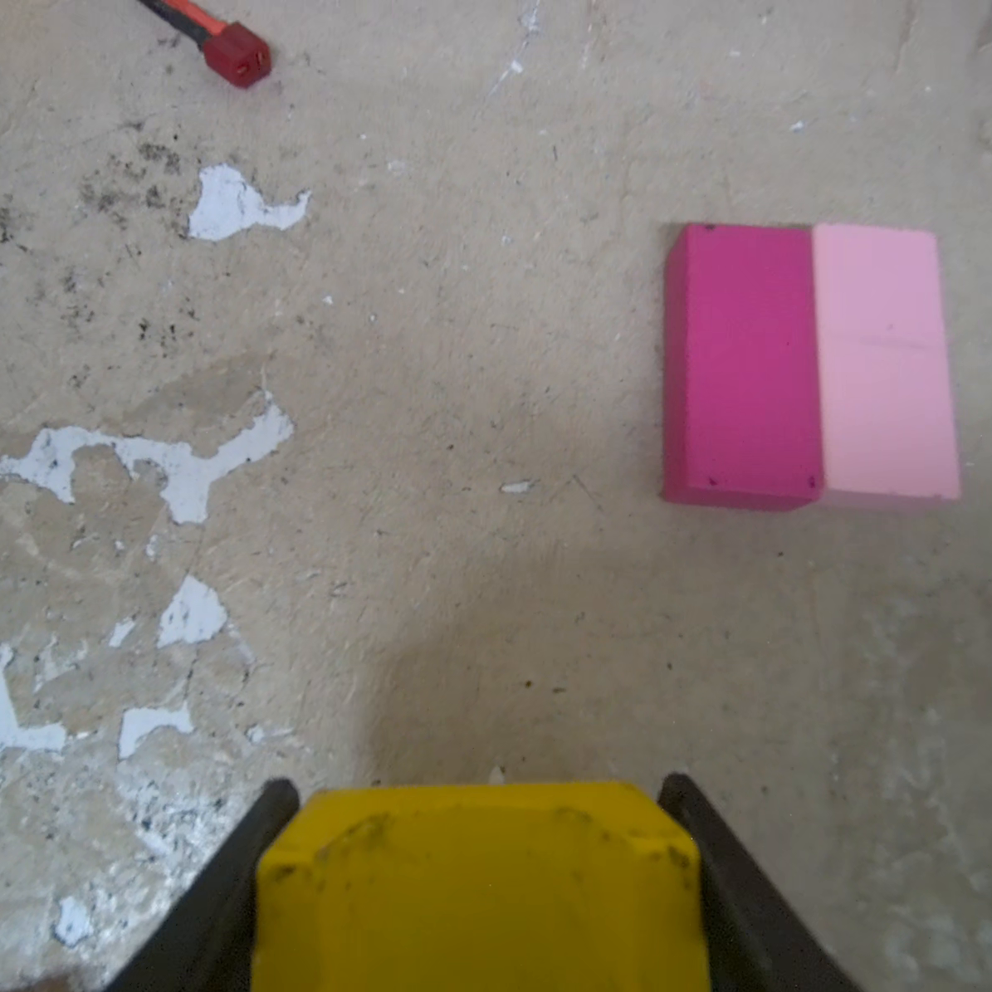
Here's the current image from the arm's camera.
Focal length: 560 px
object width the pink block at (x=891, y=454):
2.8 centimetres
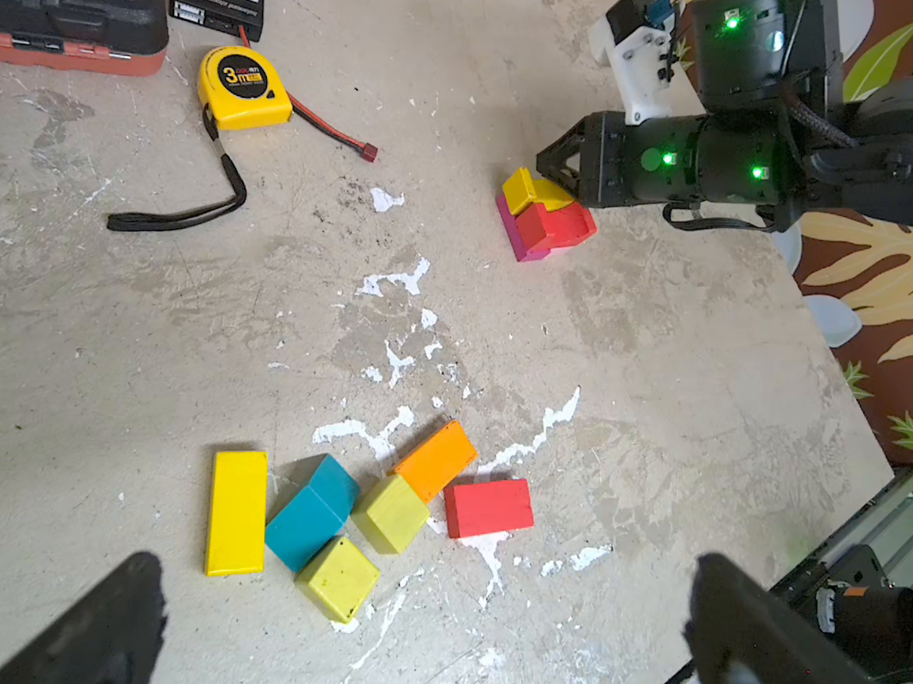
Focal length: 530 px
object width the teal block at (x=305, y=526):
3.1 centimetres
